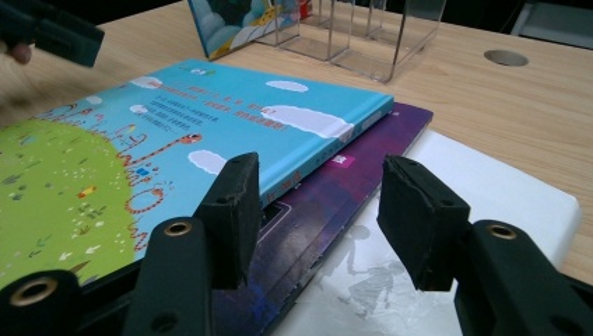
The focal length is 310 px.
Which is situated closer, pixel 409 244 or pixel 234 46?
pixel 409 244

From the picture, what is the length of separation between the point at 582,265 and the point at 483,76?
237 millimetres

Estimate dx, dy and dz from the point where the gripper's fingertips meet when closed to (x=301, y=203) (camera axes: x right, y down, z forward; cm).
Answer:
(-0.6, 1.1, 3.7)

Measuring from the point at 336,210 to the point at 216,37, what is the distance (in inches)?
12.13

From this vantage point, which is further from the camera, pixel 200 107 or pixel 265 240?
pixel 200 107

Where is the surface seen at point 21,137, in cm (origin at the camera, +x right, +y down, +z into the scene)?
(-21.7, -2.4, 23.9)

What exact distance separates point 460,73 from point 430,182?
1.081 ft

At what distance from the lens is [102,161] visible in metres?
0.184

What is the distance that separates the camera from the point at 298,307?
0.122 metres

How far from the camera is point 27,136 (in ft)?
0.783

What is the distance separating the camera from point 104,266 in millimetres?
108

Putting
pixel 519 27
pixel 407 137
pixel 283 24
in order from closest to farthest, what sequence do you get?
pixel 407 137, pixel 283 24, pixel 519 27

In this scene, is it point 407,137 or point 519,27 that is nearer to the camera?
point 407,137

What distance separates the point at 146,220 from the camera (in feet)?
0.441

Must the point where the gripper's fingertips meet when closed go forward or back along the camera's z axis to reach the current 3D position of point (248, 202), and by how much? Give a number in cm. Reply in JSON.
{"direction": "back", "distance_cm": 2.9}

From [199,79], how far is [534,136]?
30.6 centimetres

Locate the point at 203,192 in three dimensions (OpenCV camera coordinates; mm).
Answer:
(-44, 12, 145)

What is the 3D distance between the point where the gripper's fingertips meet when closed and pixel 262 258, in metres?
0.042

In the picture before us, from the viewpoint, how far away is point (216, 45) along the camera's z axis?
37.0cm

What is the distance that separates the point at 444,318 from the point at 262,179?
0.095 metres

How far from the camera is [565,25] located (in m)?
1.378

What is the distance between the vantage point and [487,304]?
0.060 m

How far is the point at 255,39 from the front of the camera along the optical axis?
1.372 ft

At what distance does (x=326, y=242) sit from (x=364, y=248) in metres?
0.020

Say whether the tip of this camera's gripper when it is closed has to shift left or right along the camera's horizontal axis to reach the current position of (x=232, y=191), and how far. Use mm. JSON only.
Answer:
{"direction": "left", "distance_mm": 25}

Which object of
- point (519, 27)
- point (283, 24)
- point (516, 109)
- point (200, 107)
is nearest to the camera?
point (200, 107)

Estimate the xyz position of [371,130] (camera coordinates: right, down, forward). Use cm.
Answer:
(4.7, -2.3, 19.0)
